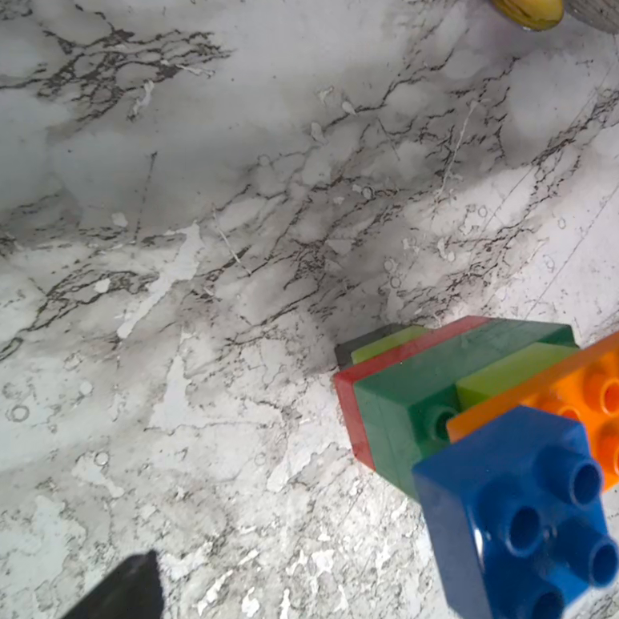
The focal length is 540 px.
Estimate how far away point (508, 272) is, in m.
0.273
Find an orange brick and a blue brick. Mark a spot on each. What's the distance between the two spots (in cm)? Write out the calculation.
Orange brick: pixel (586, 389), depth: about 12.7 cm
Blue brick: pixel (511, 485), depth: about 9.2 cm
Offset in the image plane: about 2.7 cm
Depth offset = 12.7 - 9.2 = 3.5 cm
Straight-line distance = sqrt(offset in the image plane^2 + depth offset^2) = sqrt(2.7^2 + 3.5^2) = 4.4 cm
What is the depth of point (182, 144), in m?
0.202
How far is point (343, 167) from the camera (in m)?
0.232
